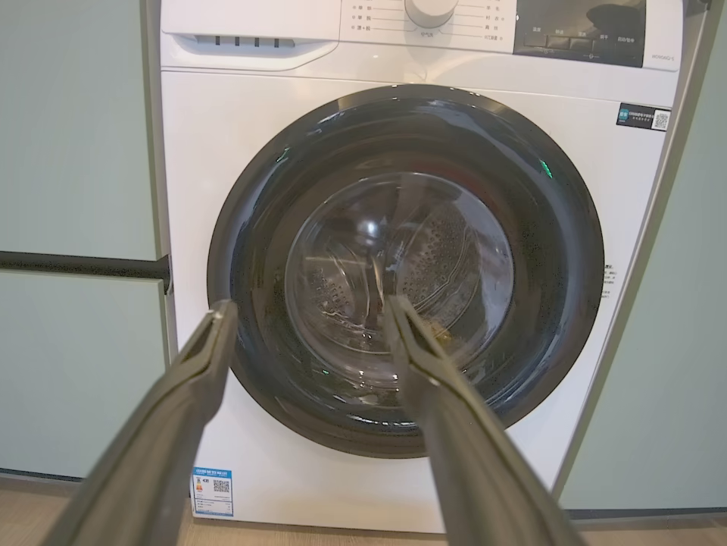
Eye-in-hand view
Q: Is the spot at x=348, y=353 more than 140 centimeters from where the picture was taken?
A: No.
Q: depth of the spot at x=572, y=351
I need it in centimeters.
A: Approximately 50.9 centimeters.
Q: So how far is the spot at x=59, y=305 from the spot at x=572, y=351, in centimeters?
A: Approximately 70.0 centimeters.
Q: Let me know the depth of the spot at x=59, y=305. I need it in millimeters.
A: Approximately 476 millimeters.
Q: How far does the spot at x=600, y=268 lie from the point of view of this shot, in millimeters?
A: Approximately 477 millimeters.
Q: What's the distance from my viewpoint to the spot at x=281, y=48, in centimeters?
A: Approximately 39.9 centimeters.
